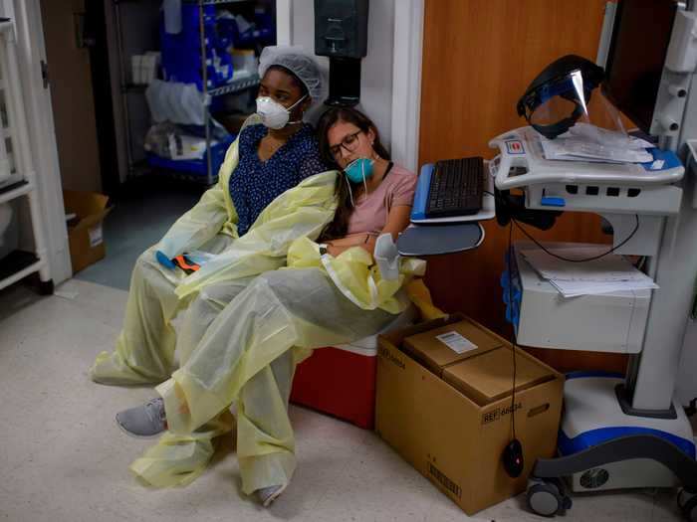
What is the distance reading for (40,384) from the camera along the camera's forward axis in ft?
8.79

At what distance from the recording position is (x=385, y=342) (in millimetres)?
2303

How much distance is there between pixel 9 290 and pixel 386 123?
1837mm

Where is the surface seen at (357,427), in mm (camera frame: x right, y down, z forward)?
(30, 532, 2482)

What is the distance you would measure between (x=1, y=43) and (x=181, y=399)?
1.62 meters

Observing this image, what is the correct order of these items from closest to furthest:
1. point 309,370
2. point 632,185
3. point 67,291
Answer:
point 632,185, point 309,370, point 67,291

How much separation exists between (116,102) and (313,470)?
2.78 metres

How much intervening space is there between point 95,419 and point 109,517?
1.61 feet

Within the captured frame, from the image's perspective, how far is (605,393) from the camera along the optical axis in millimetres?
2254

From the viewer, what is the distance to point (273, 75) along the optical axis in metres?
2.43

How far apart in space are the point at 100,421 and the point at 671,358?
173 cm

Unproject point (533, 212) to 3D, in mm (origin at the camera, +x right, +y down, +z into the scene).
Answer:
(481, -127, 2021)

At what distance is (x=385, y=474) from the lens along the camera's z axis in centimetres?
226

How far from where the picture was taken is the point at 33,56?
3041mm

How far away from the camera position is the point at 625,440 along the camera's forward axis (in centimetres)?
204

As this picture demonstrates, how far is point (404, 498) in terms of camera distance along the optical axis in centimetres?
216

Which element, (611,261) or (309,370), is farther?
(309,370)

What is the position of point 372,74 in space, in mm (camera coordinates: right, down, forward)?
(78, -602, 2496)

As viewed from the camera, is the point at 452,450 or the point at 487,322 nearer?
the point at 452,450

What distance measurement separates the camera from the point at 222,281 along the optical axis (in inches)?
90.3

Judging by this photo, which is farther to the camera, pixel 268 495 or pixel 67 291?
pixel 67 291

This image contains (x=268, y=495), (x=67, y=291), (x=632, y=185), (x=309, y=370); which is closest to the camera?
(x=632, y=185)

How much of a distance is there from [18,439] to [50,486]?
273mm
